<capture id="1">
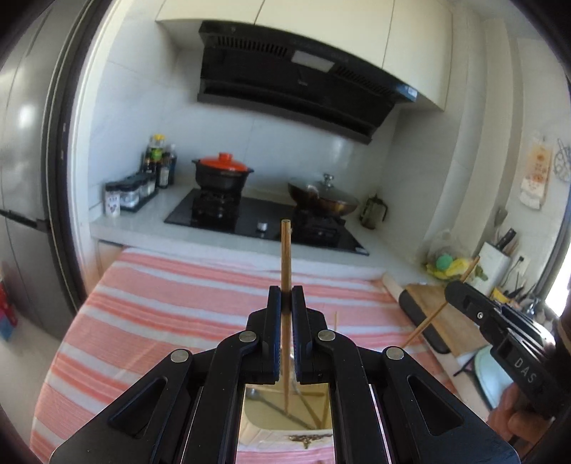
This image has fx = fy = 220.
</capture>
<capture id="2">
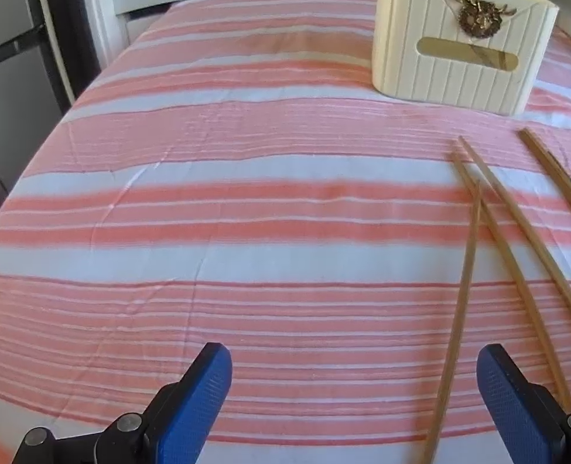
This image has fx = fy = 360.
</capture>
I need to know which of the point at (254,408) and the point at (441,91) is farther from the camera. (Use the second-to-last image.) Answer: The point at (441,91), I'd say.
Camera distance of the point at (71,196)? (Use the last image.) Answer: The depth is 252 mm.
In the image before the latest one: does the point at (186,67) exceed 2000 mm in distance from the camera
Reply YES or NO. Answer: NO
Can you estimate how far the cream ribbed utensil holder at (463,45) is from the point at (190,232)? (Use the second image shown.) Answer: Close to 265 mm.
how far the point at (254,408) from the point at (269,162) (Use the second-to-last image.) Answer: 1037 mm
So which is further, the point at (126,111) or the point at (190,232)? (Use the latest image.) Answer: The point at (126,111), it's more distant.
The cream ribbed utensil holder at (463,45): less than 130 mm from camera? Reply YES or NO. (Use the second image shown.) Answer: NO
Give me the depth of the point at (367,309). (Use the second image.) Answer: Close to 175 mm.
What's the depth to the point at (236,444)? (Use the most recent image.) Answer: That's 136 mm.
